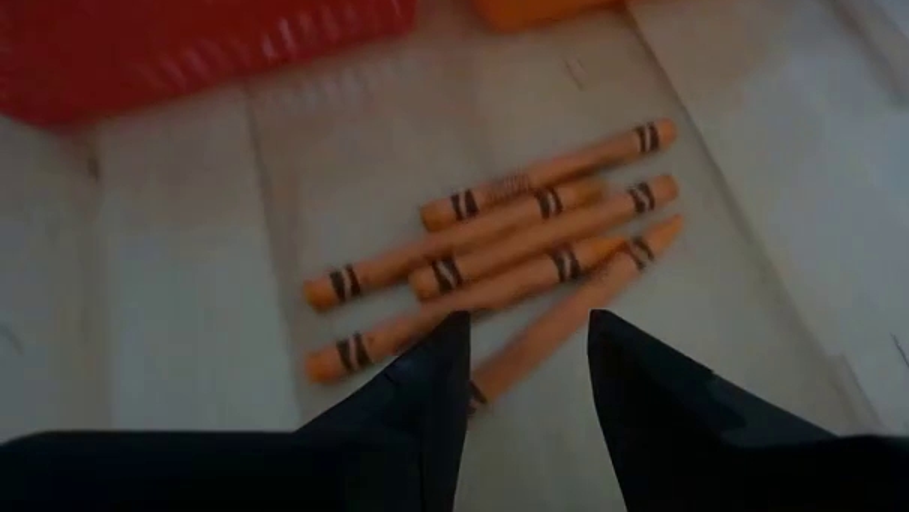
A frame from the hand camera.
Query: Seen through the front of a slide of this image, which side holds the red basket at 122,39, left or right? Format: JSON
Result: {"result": "left"}
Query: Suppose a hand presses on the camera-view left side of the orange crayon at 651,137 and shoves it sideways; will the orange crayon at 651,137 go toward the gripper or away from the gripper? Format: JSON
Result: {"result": "away from the gripper"}
